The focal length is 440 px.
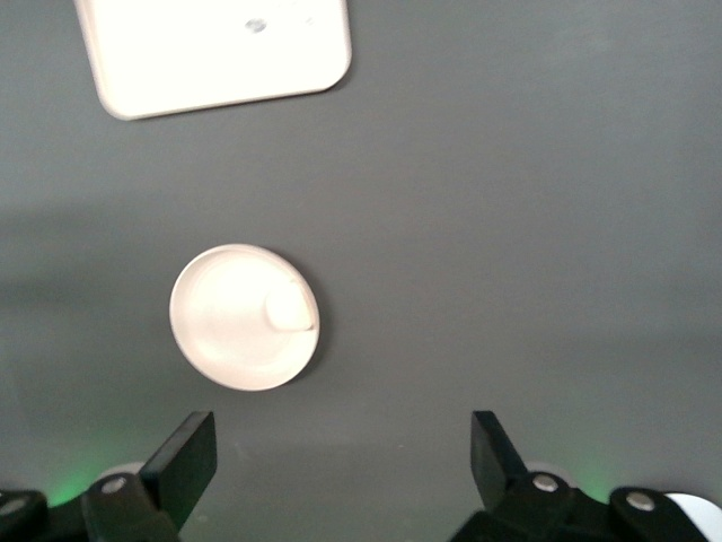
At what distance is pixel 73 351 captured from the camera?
62.5 cm

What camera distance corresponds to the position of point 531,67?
471 millimetres

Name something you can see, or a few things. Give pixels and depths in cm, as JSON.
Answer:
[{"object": "printed rectangular tray", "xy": [214, 50], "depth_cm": 49.8}, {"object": "small off-white bun", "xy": [290, 307], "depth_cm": 55.3}, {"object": "round cream plate", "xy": [231, 321], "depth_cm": 57.9}]

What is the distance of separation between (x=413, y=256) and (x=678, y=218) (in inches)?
12.00

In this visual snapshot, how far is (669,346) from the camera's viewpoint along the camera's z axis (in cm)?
53.1

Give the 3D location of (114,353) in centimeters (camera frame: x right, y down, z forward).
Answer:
(-35.6, 11.6, 61.9)

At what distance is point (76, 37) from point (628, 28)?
62.4cm

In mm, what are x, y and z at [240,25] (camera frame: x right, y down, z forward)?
(-139, -279, 489)

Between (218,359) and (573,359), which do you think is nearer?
(573,359)

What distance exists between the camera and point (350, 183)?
524mm

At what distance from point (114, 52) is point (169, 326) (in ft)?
1.139

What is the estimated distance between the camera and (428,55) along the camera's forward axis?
479 mm

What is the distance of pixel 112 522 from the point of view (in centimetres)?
9.3

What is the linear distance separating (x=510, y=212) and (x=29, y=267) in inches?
25.32

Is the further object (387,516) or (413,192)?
(387,516)

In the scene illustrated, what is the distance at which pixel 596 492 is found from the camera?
1.938ft

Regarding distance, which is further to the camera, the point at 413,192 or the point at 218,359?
the point at 218,359

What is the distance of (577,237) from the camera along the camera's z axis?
20.12 inches
